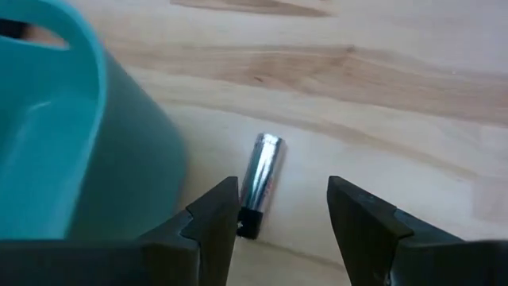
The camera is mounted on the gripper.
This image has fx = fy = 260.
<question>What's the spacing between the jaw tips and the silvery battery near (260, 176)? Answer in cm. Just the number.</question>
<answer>2.0</answer>
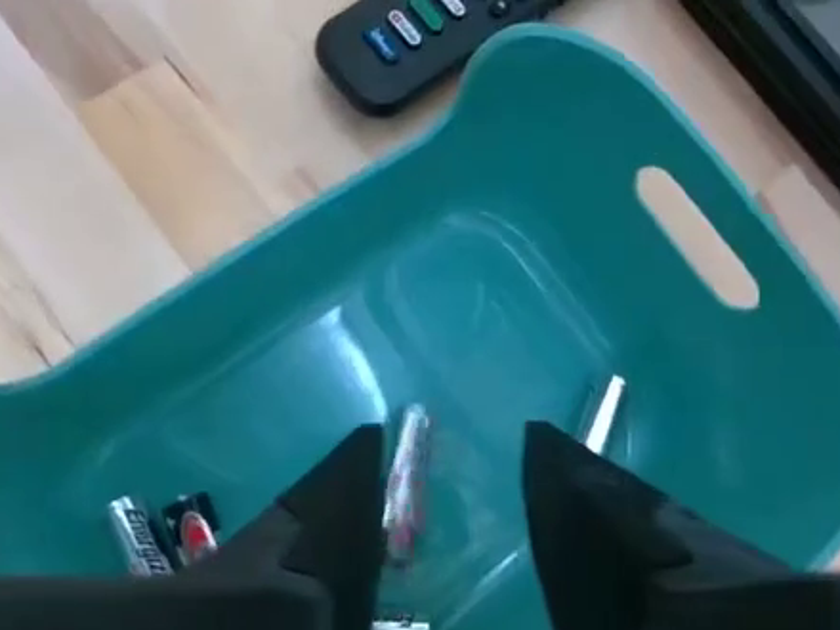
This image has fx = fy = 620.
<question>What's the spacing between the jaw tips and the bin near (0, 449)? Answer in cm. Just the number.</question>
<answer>11.6</answer>
